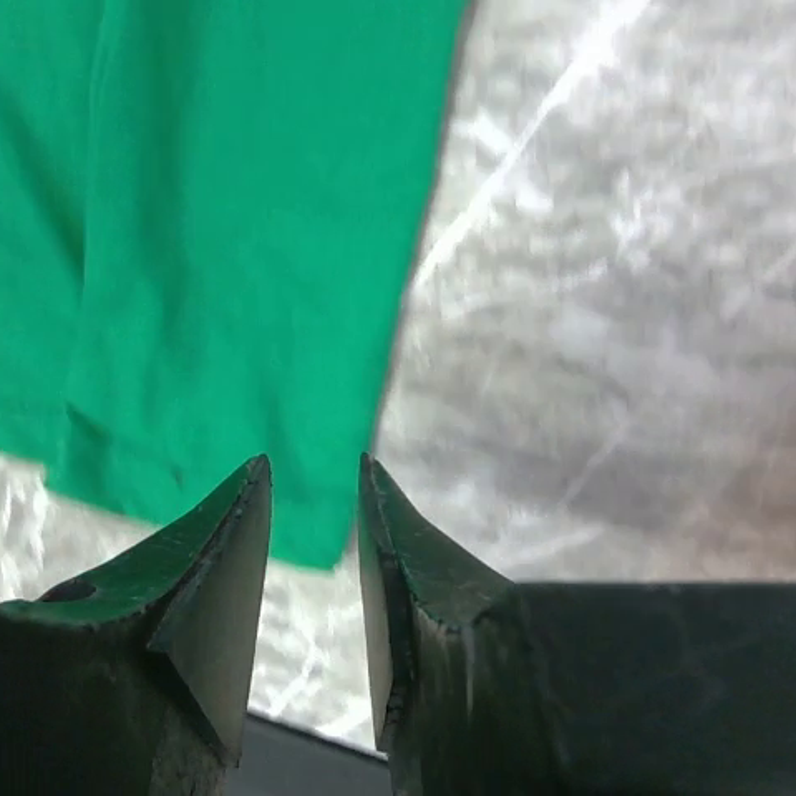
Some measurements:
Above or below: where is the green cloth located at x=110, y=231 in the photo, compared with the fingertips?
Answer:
Above.
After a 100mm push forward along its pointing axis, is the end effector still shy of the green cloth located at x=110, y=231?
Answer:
No.
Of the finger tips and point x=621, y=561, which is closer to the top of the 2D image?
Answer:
The finger tips.
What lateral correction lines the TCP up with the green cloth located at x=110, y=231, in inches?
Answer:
left by 2.5
